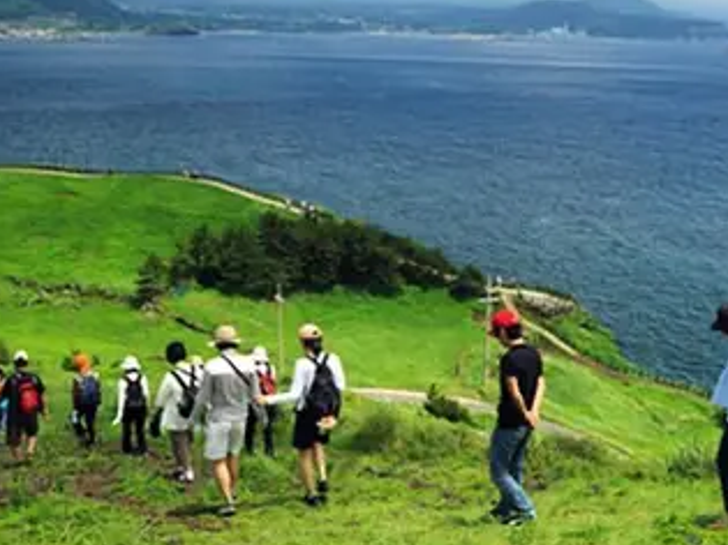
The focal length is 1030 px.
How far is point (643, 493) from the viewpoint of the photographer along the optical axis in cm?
1413

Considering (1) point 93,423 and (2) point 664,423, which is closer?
(1) point 93,423

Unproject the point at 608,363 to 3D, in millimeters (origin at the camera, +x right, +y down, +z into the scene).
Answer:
(11751, 4371, 49364)

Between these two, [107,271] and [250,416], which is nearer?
[250,416]

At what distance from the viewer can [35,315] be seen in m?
43.9

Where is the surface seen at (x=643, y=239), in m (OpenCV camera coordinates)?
(20.39, -2.45, 74.71)

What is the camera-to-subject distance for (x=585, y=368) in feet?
153

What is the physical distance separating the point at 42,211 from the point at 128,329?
56.9ft

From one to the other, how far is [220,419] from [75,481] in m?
3.55

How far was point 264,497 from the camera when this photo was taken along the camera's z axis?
44.5 feet

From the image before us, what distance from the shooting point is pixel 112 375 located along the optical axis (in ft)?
100

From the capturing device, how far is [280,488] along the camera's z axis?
1415 centimetres

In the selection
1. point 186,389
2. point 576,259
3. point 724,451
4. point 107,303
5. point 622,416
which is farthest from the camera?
point 576,259

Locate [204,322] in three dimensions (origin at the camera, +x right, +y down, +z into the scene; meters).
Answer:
(-7.11, 2.21, 46.12)

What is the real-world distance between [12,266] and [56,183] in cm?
1400

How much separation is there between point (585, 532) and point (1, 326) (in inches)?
1360

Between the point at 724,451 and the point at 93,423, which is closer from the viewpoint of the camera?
the point at 724,451

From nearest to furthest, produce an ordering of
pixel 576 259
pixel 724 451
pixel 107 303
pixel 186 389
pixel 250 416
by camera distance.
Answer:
1. pixel 724 451
2. pixel 186 389
3. pixel 250 416
4. pixel 107 303
5. pixel 576 259

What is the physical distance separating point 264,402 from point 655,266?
187 ft

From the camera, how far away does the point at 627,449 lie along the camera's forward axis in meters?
32.6

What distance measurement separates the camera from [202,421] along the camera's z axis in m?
12.8

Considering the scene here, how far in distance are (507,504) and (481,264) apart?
54.9 meters

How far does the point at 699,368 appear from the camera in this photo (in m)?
50.3
